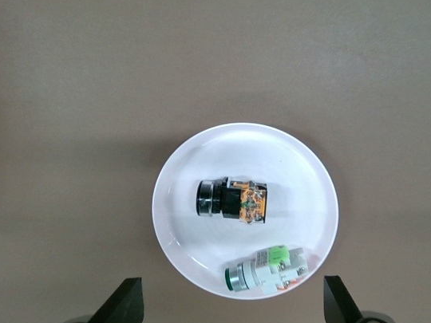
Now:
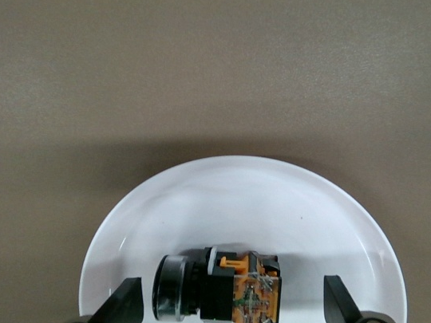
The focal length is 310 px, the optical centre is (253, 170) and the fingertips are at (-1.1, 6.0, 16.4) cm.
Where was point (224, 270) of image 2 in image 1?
[235, 187]
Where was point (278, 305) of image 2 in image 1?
[265, 206]
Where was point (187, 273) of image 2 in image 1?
[215, 189]
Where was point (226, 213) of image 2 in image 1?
[236, 157]
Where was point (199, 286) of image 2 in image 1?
[222, 195]
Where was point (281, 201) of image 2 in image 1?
[269, 151]
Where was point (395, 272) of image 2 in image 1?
[333, 196]
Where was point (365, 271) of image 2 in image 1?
[318, 195]
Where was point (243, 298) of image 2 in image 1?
[246, 202]
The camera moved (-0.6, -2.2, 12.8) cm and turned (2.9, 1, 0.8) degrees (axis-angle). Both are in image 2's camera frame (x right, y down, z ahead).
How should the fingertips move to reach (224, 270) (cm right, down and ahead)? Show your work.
In image 1: (235, 187)
Lens distortion: small
With the camera's turn undone = (235, 187) rotated by (-2.9, -1, -0.8) degrees = (230, 203)
Disparity in y = 203 - 270 = -67 px
Pixels from centre = 203 - 170 = 33 px
Depth = (focal length * move down - pixels from centre * move ahead) / disparity = (310 * (-2.2) - 33 * 12.8) / (-67) = (-682 - 422.4) / (-67) = -1104.4 / (-67) = 16.5 cm
Right of the camera = (x - centre x) * depth / focal length = (224 - 253) * 16.5 / 310 = -1.5 cm
Down from the camera = (y - centre y) * depth / focal length = (270 - 170) * 16.5 / 310 = 5.3 cm
Offset = (right, down, depth) - fingertips = (-1.5, 5.3, 16.5) - (-1.1, 6.0, 16.4) = (-0.4, -0.7, 0.1) cm
Between the fingers? yes
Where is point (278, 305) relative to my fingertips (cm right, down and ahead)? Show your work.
In image 1: (265, 206)
Lens distortion: small
With the camera's turn undone = (265, 206) rotated by (-2.9, -1, -0.8) degrees = (260, 222)
Disparity in y = 222 - 305 = -83 px
Pixels from centre = 222 - 170 = 52 px
Depth = (focal length * move down - pixels from centre * move ahead) / disparity = (310 * (-2.2) - 52 * 12.8) / (-83) = (-682 - 665.6) / (-83) = -1347.6 / (-83) = 16.2 cm
Right of the camera = (x - centre x) * depth / focal length = (278 - 253) * 16.2 / 310 = 1.3 cm
Down from the camera = (y - centre y) * depth / focal length = (305 - 170) * 16.2 / 310 = 7.1 cm
Offset = (right, down, depth) - fingertips = (1.3, 7.1, 16.2) - (-1.1, 6.0, 16.4) = (2.4, 1.1, -0.2) cm
Between the fingers? maybe
